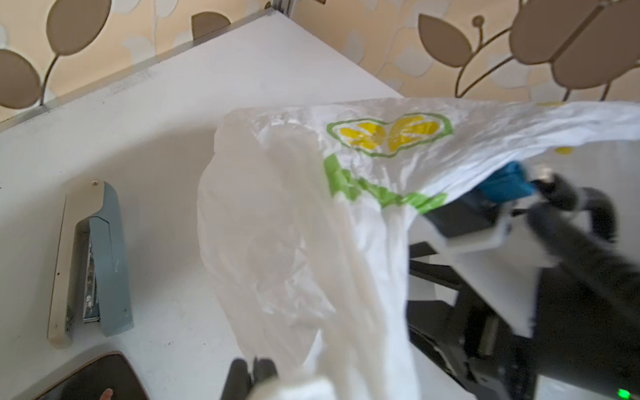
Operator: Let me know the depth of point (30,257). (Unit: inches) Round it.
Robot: It's about 12 inches away.
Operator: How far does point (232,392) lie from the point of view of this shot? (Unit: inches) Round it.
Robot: It's 3 inches away.
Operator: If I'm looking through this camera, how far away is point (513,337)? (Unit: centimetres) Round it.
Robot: It's roughly 19 centimetres from the lens.
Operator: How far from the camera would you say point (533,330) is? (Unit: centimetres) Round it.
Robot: Maybe 20 centimetres.
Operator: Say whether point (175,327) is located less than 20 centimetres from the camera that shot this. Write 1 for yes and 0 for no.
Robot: 0
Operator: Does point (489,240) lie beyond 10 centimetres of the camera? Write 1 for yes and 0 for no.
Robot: 1
